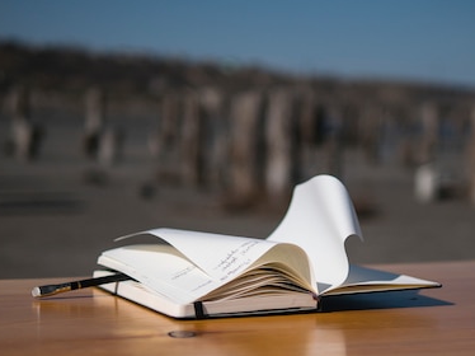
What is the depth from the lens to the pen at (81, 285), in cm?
197.9
